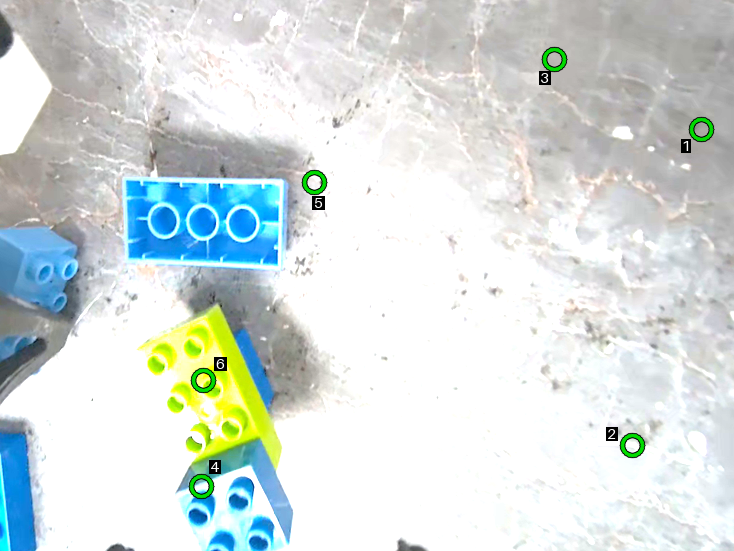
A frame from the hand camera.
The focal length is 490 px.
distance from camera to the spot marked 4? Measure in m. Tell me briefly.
Maybe 0.162 metres.
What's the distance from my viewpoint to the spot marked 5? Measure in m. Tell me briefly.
Looks like 0.205 metres.
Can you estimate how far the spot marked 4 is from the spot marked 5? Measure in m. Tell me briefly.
Roughly 0.120 metres.
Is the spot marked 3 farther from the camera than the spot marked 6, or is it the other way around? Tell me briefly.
Farther: the spot marked 3
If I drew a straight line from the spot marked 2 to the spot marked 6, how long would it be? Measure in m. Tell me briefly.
0.183 metres or so.
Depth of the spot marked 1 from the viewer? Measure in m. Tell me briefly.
0.211 metres from the camera.
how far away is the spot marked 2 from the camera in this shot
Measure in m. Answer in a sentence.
I'd estimate 0.231 metres.
